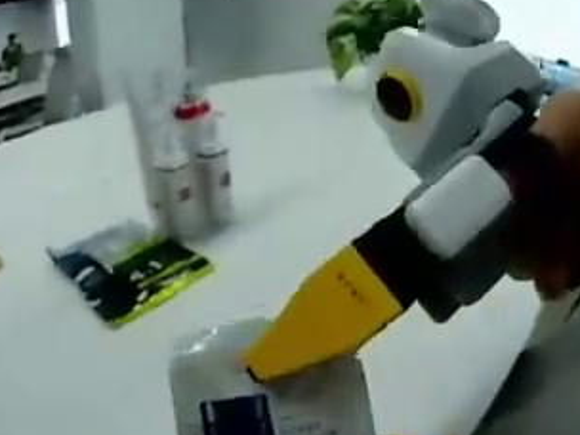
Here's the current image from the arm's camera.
Query: Guess how far point 338,161 is from the lens. No need to be exact.
Result: 63 centimetres
Query: Give me the range from the camera to point 151,39. No need to be exact.
Result: 263 centimetres
Query: what depth is point 25,374 at
No need to be exact.
Result: 24 centimetres
Query: Work out whether point 567,159 or point 149,199 is the more distant one.
Result: point 149,199
Query: How far from the camera would you say point 77,33 is? No need to be exact.
Result: 247 centimetres
Query: Please verify whether the lens is less than 10 centimetres from point 453,380. Return a boolean.
Result: false
Query: Distance from point 453,380 to point 567,159? No need to be exact.
Result: 18 centimetres
Query: Q: distance between point 151,39 and point 25,374? No need to be exact.
Result: 289 centimetres
